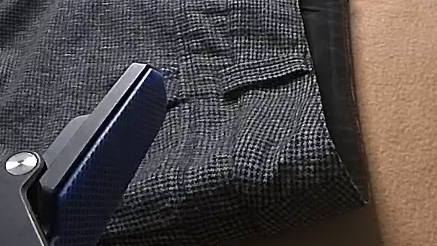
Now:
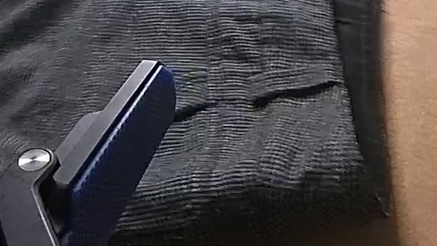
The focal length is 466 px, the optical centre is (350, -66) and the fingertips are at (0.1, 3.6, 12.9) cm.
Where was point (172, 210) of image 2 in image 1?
[151, 210]
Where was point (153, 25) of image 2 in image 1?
[121, 23]
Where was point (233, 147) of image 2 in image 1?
[207, 142]
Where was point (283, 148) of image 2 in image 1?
[258, 141]
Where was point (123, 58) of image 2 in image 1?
[94, 59]
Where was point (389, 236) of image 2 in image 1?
[369, 224]
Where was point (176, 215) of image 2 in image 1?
[155, 215]
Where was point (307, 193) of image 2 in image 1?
[284, 185]
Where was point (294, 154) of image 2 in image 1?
[268, 147]
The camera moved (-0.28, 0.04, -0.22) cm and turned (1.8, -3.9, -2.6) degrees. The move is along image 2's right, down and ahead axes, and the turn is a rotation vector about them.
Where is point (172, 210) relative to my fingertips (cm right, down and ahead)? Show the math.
Same point in image 1: (151, 210)
Lens distortion: too large to triangulate
Depth by eye ~ 17.7 cm
Right of the camera ~ -8.3 cm
Down from the camera ~ 12.8 cm
From the fingertips = (right, down, depth) - fingertips = (-8.3, 12.8, 17.7) - (0.1, 3.6, 12.9) = (-8.4, 9.2, 4.8) cm
If I closed now, would that point be between the fingertips? no
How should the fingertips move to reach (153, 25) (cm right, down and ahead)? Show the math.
Same point in image 1: (121, 23)
Lens distortion: too large to triangulate
Depth by eye ~ 29.8 cm
Right of the camera ~ -13.7 cm
Down from the camera ~ 6.3 cm
From the fingertips = (right, down, depth) - fingertips = (-13.7, 6.3, 29.8) - (0.1, 3.6, 12.9) = (-13.8, 2.7, 16.9) cm
If I closed now, would that point be between the fingertips? no
